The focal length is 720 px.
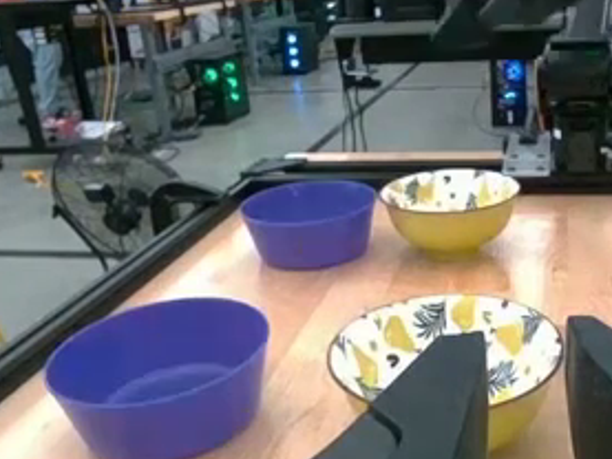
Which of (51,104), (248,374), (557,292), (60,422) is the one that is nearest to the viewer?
(248,374)

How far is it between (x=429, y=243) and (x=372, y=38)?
0.666m

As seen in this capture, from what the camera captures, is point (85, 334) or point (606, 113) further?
point (606, 113)

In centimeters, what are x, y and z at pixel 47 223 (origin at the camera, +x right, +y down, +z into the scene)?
(-125.6, -3.1, 389.9)

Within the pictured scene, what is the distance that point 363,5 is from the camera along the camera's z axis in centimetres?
119.2

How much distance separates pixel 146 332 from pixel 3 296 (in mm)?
2788

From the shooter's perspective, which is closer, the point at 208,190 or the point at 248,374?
the point at 248,374

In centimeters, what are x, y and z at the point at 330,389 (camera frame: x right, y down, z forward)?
(1.7, 9.8, 44.7)

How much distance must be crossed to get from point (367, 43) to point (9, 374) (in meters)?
0.850

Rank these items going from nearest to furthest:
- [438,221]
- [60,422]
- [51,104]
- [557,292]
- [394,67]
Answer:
1. [60,422]
2. [557,292]
3. [438,221]
4. [394,67]
5. [51,104]

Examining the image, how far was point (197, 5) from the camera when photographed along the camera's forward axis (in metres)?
5.063

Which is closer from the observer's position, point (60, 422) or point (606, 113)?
point (60, 422)

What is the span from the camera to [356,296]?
0.567 m

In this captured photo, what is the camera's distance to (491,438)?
35.4 centimetres

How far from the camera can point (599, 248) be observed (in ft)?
1.908

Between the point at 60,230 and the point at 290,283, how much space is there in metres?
3.359

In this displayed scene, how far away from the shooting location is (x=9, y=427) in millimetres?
464

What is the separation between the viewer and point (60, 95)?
530.8cm

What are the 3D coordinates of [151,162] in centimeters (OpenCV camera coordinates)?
(-54.3, -24.8, 277.4)

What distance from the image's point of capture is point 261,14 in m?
6.156

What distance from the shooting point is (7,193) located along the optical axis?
14.826 feet

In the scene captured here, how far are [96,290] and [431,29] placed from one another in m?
0.745

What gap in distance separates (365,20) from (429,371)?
1.177 meters
